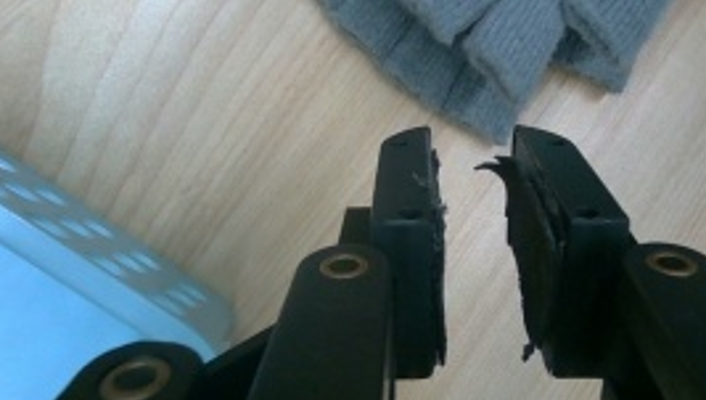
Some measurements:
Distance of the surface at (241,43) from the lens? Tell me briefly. Looking through the camera, the surface at (241,43) is about 189 mm away.
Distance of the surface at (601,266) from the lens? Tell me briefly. Looking through the camera, the surface at (601,266) is about 78 mm away.
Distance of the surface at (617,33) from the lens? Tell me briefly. Looking through the camera, the surface at (617,33) is about 175 mm away.
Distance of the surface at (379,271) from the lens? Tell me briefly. Looking through the camera, the surface at (379,271) is about 76 mm away.
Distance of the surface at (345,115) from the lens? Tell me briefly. Looking through the camera, the surface at (345,115) is about 190 mm away.
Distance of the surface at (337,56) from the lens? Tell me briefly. Looking through the camera, the surface at (337,56) is about 191 mm away.
